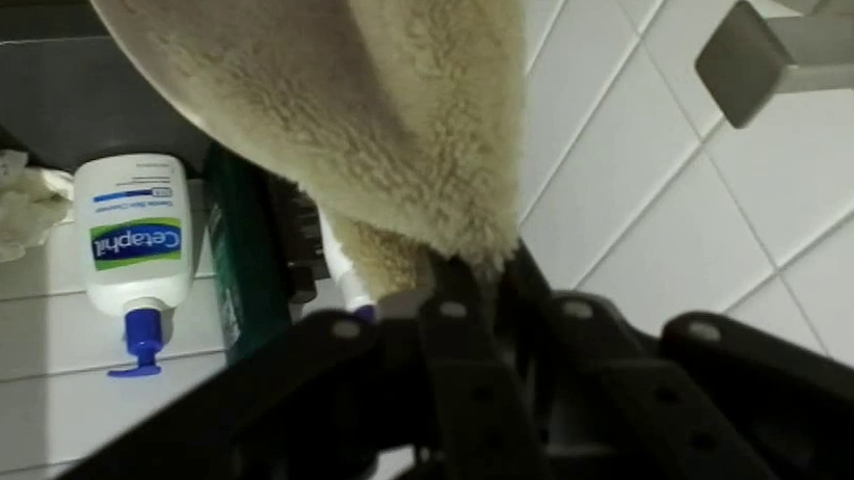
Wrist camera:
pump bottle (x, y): (137,233)
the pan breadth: pan not found
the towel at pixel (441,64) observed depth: 0.134 metres
